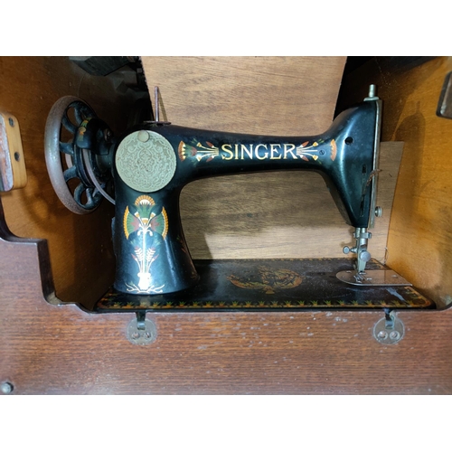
[request] Jaw opening for the circular medallion decal at 145,161? No need to be exact.
[reply] 69mm.
[request] Report the longest visible dimension of the spoked hand wheel. No need to be exact.
[reply] 134mm.
[request] What does the singer sewing machine at 205,155 measure lengthwise? No need to be exact.
[reply] 453mm.
